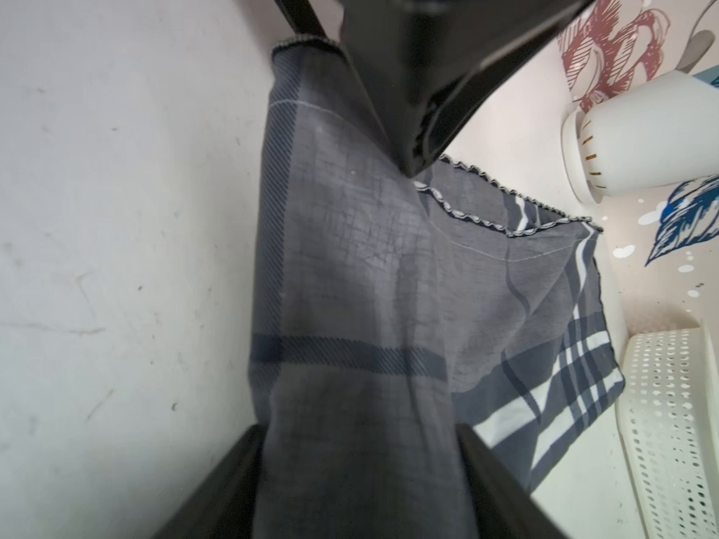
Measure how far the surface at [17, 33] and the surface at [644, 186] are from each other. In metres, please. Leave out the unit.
0.503

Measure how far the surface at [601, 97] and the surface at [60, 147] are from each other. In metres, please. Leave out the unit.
0.615

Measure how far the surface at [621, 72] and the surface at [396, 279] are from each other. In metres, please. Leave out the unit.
0.561

